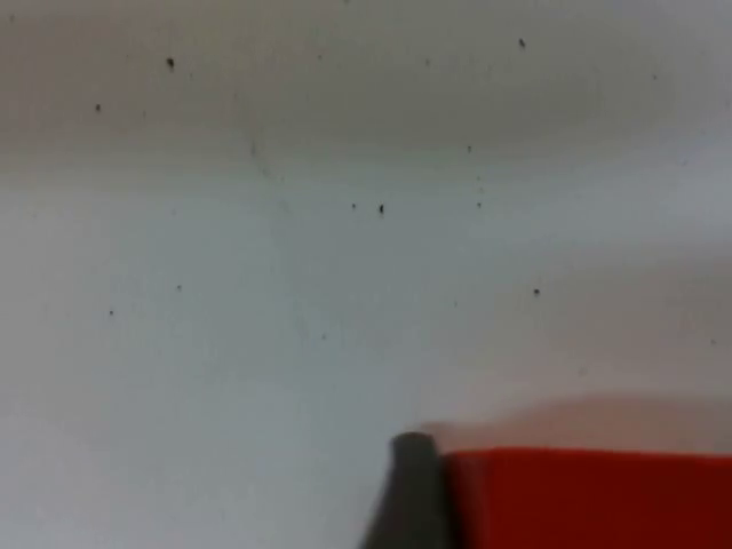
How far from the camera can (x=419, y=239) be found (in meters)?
0.142

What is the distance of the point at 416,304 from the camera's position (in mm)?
138

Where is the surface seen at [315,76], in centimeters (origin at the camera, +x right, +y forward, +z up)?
(-1.1, 15.0, 4.7)

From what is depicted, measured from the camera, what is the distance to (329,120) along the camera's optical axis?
148 mm

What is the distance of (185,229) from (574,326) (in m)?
0.080

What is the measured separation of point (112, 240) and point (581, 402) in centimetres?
9.7

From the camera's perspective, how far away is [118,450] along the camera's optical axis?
5.13 inches

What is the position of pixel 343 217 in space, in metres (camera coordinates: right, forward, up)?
(-0.004, 0.142, 0.016)

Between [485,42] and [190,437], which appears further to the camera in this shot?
[485,42]

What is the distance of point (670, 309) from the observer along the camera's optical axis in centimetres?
13.9

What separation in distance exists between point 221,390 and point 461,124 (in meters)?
0.074

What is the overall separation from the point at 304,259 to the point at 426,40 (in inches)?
2.21

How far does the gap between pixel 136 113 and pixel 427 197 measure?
0.063m

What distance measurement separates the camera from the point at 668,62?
153 millimetres

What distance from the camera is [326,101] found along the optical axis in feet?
0.489

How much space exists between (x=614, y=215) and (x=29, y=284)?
11.8 centimetres

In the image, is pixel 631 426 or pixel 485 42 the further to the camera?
pixel 485 42

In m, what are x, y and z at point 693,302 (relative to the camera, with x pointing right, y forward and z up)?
(0.065, 0.139, -0.002)

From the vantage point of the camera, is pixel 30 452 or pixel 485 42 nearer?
pixel 30 452

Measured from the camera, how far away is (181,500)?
128mm

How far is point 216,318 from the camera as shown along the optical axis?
137 millimetres
